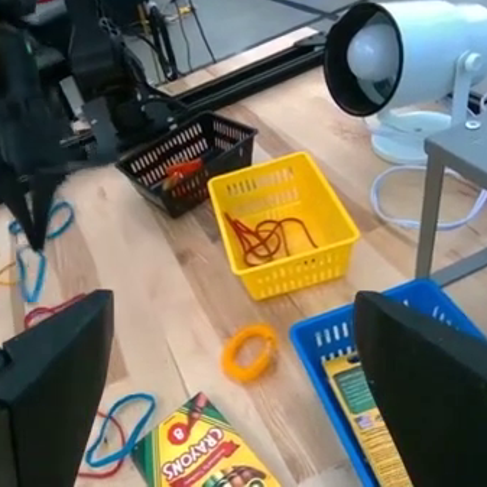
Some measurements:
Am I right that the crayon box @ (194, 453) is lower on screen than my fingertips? Yes.
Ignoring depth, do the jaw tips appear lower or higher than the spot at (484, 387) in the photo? Higher.
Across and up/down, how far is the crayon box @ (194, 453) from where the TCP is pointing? 0.7 centimetres to the left, 22.0 centimetres down.
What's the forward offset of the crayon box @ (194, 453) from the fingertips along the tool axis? 16.8 centimetres.
